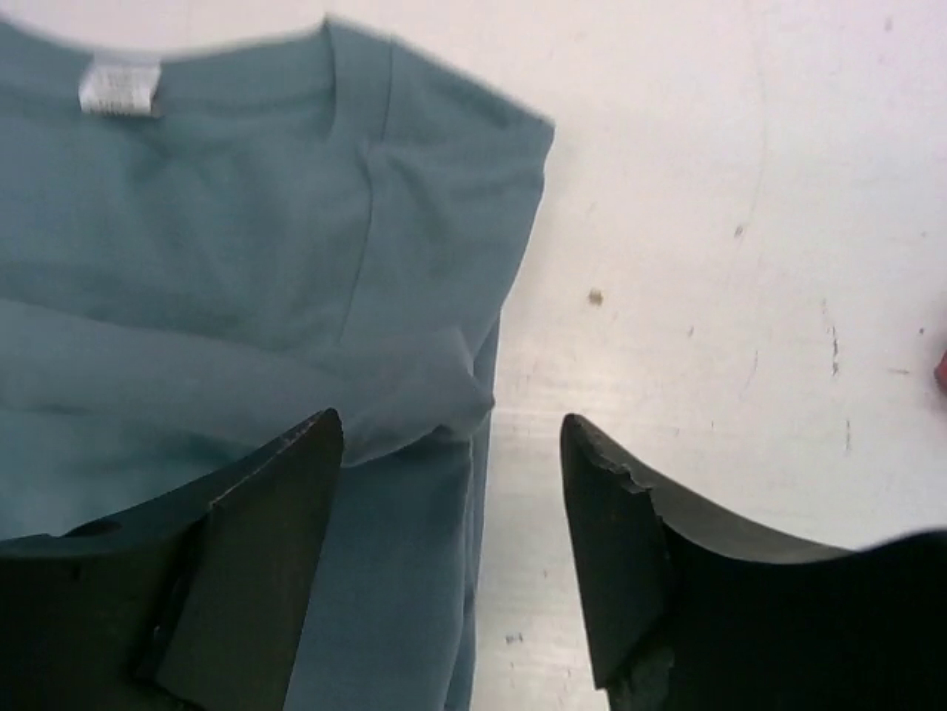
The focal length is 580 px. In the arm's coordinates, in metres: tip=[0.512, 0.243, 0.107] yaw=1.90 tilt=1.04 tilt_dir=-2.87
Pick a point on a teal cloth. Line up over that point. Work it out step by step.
Teal cloth: at (277, 251)
Spot straight below the gripper: (441, 434)
Gap right in the picture ≈ -0.062 m
Gap up in the picture ≈ 0.068 m
Picture right, in the arm's axes = (cos(yaw), sin(yaw)) = (cos(1.90), sin(1.90)) = (-0.323, 0.946)
Picture up, in the arm's axes = (-sin(yaw), cos(yaw)) = (-0.946, -0.323)
Move = gap right * picture right + gap up * picture up = -0.062 * (-0.323, 0.946) + 0.068 * (-0.946, -0.323) = (-0.044, -0.081) m
New position = tip + move = (0.512, 0.243) + (-0.044, -0.081) = (0.468, 0.162) m
Length of the move = sqrt((-0.044)^2 + (-0.081)^2) = 0.092 m
Already lined up (within 0.02 m)? 0.092 >= 0.02, so no
